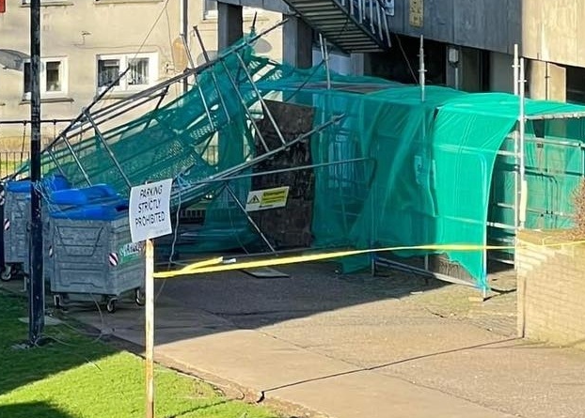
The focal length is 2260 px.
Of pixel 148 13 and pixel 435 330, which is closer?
pixel 435 330

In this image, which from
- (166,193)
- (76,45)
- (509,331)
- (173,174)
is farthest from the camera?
(76,45)

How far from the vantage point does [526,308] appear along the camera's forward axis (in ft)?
85.4

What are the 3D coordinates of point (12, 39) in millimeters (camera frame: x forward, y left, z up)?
(57400, 7106, 4301)

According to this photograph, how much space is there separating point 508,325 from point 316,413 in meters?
5.59

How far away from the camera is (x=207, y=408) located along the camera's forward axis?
21.9 m

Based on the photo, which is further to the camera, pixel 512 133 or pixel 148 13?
pixel 148 13

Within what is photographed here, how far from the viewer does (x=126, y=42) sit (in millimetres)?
58992

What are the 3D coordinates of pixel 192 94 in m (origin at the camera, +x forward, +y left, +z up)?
(33.26, 1.48, 1.69)

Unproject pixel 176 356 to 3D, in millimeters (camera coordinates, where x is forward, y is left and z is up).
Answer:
(24963, 1280, -1627)

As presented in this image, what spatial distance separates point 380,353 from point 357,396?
2.51 meters

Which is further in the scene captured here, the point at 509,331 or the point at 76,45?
the point at 76,45

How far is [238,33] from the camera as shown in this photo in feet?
138

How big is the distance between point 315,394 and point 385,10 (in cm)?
1290

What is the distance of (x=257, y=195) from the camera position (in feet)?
103

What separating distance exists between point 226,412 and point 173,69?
1509 inches

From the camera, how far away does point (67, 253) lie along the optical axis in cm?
2758

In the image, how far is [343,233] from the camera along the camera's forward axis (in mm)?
31434

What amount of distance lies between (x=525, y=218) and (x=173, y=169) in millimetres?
6113

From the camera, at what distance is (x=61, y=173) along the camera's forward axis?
1262 inches

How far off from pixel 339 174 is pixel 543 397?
9.62 metres

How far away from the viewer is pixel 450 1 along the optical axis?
32918 millimetres

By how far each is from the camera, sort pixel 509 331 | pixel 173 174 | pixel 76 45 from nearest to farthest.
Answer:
pixel 509 331 → pixel 173 174 → pixel 76 45
